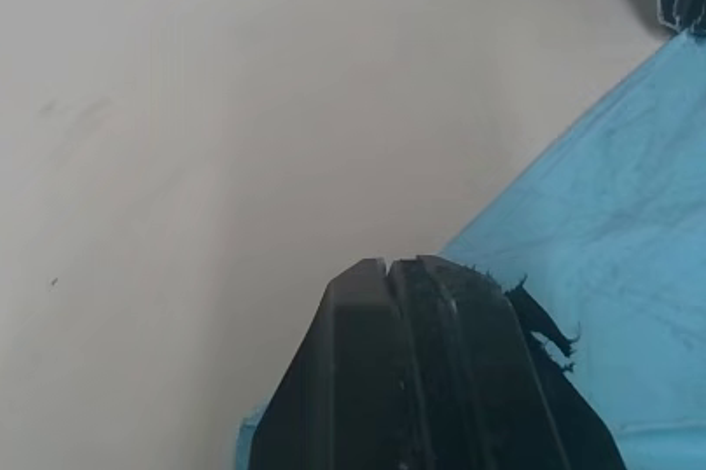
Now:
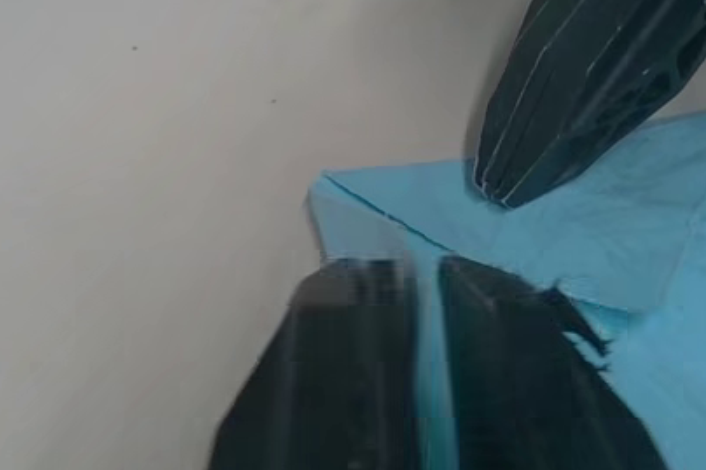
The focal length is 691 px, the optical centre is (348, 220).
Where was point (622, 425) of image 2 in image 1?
on the gripper
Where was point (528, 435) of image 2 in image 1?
on the gripper
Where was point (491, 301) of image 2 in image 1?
on the gripper
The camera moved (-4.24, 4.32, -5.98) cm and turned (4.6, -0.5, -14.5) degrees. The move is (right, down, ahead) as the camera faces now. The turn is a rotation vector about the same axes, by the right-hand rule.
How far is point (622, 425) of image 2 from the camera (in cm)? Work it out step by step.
In image 1: it moves with the camera, so can't triangulate
Depth by eye ≈ 6.5 cm
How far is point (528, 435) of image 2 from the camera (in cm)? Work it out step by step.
In image 1: it moves with the camera, so can't triangulate
Depth by eye ≈ 6.2 cm
